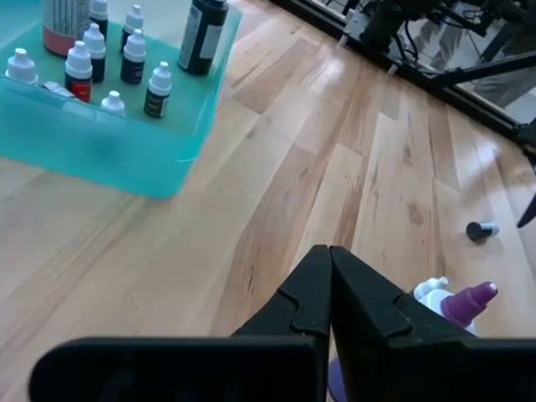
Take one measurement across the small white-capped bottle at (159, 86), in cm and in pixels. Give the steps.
True size ≈ 4.7 cm
Edge pixels: (154, 115), (165, 61)
Size in the image = √((165 − 154)² + (115 − 61)²) = 55 px
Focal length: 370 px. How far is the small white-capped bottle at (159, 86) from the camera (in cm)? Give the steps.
Distance = focal length × true size ÷ size in the image = 370 × 4.7 ÷ 55 = 31.6 cm
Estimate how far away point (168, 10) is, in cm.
48.0
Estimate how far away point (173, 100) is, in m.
0.35
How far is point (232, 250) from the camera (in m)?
0.26
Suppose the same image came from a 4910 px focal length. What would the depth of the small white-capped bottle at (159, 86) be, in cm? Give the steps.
Distance = focal length × true size ÷ size in the image = 4910 × 4.7 ÷ 55 = 419.6 cm
